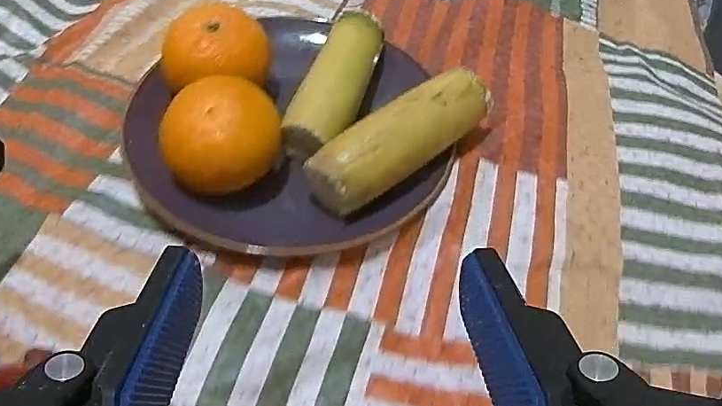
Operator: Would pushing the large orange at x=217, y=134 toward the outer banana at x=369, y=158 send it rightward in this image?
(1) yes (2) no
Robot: 1
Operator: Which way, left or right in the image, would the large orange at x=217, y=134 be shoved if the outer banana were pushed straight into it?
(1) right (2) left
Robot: 2
